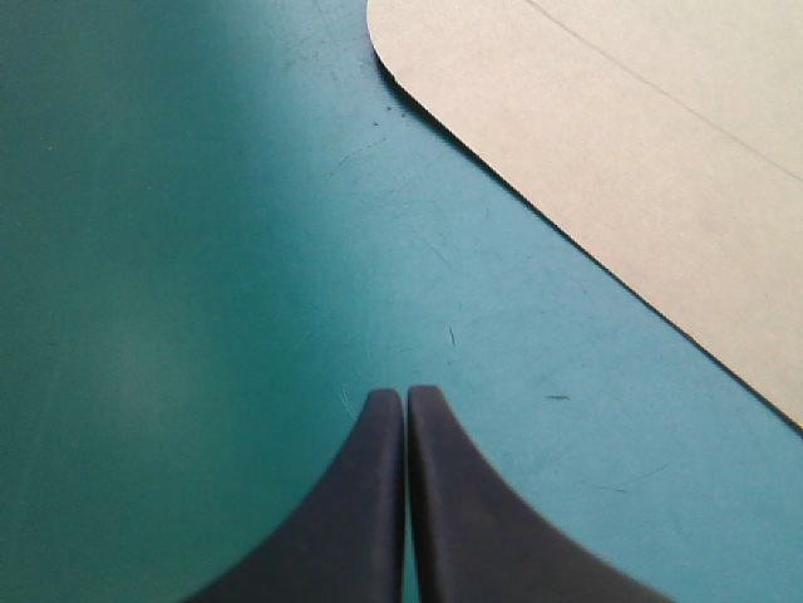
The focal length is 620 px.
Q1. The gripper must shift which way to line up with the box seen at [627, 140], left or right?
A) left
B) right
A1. B

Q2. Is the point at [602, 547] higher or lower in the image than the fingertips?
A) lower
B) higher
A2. A

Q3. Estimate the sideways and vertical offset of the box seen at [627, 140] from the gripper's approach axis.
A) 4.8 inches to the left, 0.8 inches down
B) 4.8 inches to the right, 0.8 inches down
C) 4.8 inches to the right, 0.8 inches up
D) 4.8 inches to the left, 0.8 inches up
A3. C

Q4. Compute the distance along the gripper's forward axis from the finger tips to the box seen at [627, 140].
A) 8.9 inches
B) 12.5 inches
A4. A

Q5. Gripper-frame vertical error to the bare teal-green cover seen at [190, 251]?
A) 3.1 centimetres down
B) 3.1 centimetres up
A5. A

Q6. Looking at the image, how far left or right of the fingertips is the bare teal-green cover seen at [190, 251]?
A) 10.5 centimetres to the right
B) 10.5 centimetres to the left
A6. B

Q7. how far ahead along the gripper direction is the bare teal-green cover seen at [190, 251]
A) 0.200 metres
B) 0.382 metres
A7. A

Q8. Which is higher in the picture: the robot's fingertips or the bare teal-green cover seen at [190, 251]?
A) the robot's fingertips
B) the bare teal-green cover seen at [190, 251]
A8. B

